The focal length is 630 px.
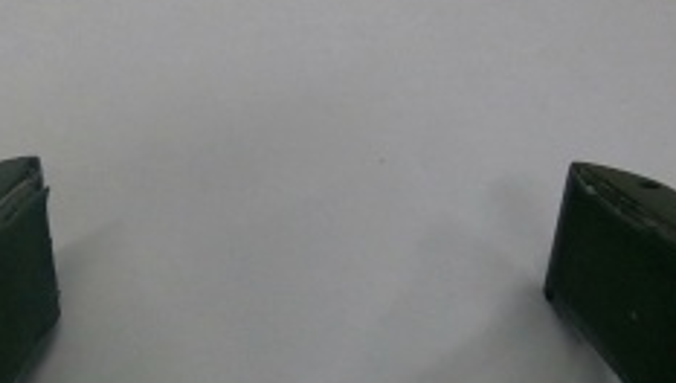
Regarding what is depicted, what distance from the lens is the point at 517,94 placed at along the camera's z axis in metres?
0.136

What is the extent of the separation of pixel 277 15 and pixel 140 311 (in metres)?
0.076

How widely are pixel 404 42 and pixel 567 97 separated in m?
0.036

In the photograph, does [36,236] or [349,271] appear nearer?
[36,236]

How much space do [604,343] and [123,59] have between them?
0.102 meters

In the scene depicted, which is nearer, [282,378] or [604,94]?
[282,378]

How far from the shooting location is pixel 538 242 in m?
0.115

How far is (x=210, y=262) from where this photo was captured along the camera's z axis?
4.11 inches

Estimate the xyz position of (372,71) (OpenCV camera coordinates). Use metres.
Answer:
(0.007, -0.025, 0.135)

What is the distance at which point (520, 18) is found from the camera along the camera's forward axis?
0.495 feet

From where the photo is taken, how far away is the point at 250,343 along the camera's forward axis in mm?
97

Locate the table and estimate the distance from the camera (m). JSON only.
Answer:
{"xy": [300, 39], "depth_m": 0.138}

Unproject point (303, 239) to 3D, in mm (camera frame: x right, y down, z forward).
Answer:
(-6, 8, 109)

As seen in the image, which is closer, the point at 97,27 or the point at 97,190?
the point at 97,190

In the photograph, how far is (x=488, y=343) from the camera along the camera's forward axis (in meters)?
0.103

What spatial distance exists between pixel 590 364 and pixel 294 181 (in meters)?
0.057

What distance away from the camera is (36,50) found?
5.02 inches

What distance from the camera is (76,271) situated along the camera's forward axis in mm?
100
